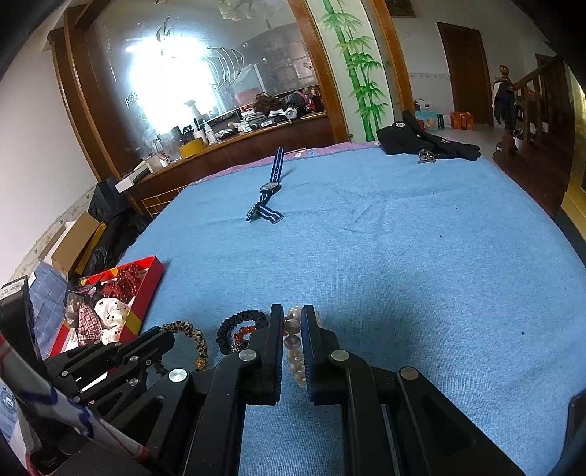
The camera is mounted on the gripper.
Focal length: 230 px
Input: depth of pixel (x=247, y=197)
I need it in centimeters. Digits only.
Output: 46.5
Input: Depth-wise, which is further back, pixel (x=401, y=288) or pixel (x=113, y=163)?
Output: pixel (x=113, y=163)
Input: Need to know the nearer one: pixel (x=404, y=136) or pixel (x=117, y=179).
Output: pixel (x=404, y=136)
Input: What's the camera depth reading for pixel (x=292, y=272), in centimeters? Digits only.
Output: 26.5
Input: How far off is pixel (x=342, y=240) from whoever took this picture, in centimeters? Digits only.
Output: 28.1
Input: Tell me the distance between pixel (x=117, y=179) and pixel (x=342, y=240). I need it in centimeters. Digits only.
Output: 142.0
